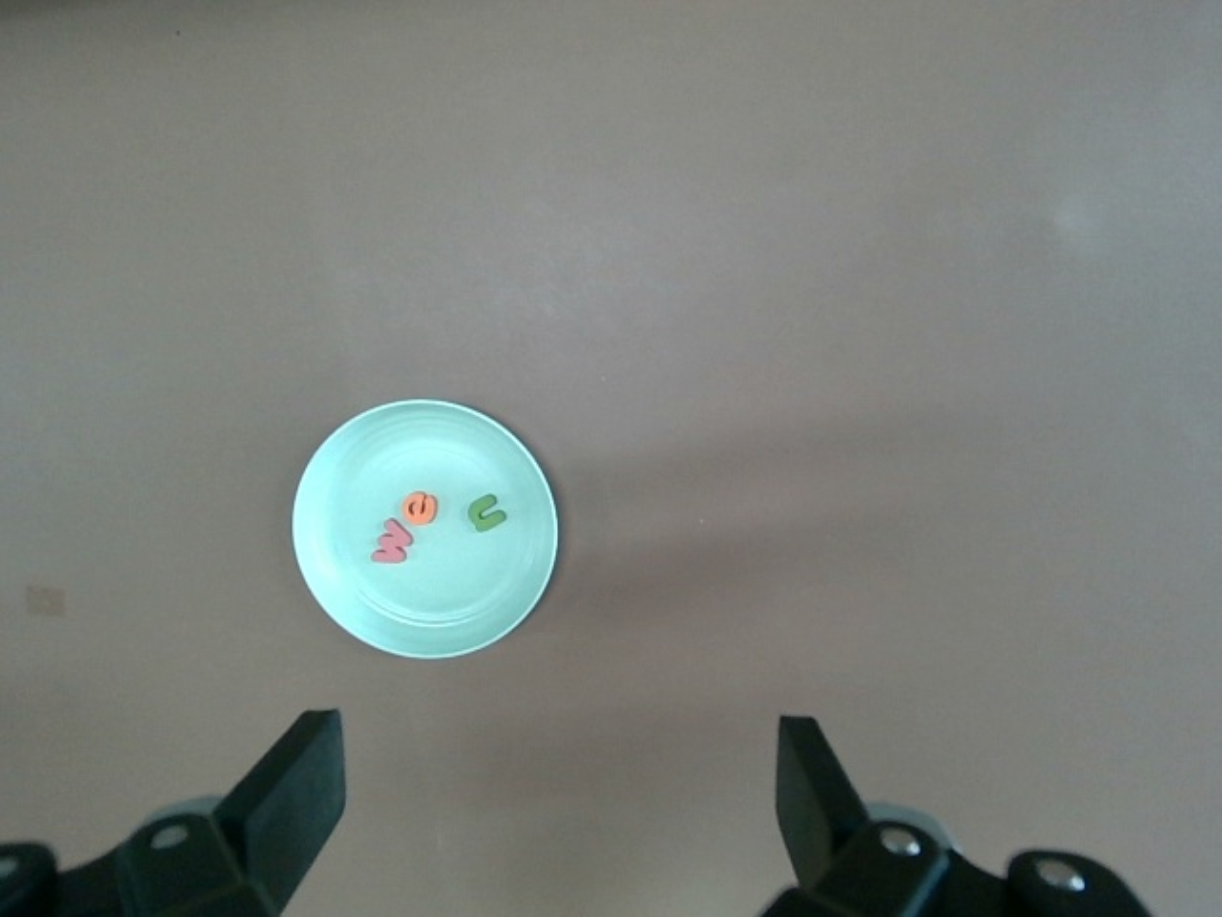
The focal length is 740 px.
1. Ignore everything else; how wide is the blue plate at pixel <426, 530>? [cm] Reply in plain English.
About 19.9 centimeters, judging by the image.
